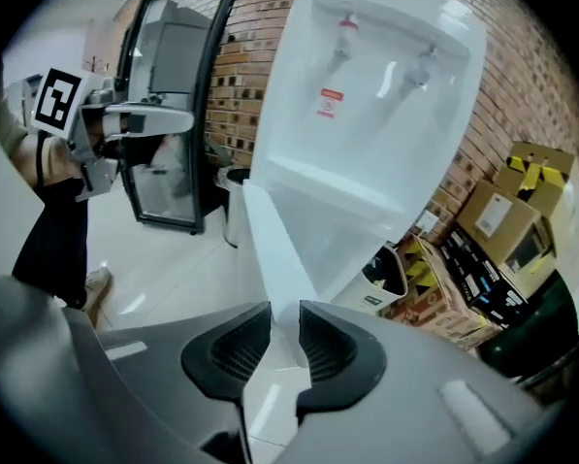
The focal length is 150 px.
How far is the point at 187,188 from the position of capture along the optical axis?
49.6 cm

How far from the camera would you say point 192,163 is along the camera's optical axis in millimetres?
430

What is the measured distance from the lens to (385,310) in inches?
18.93

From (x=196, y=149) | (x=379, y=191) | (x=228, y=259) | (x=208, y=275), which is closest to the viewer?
(x=379, y=191)

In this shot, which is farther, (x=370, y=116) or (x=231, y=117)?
(x=231, y=117)

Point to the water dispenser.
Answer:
(379, 113)

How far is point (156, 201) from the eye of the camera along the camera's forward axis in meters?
0.528

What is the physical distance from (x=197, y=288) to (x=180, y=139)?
54.0 centimetres

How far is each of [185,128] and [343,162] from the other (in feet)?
0.757

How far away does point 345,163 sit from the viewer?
8.58 inches

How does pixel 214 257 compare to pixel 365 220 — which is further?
pixel 214 257

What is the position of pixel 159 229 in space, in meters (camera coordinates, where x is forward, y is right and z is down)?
(0.566, -0.631, -0.011)

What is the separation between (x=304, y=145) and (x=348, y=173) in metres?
0.088

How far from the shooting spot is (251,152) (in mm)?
643

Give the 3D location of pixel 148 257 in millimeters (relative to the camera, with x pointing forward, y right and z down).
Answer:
(452, -577, 107)

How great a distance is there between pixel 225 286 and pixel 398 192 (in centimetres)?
56.6

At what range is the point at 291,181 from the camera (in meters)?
0.228

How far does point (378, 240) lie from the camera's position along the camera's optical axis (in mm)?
268
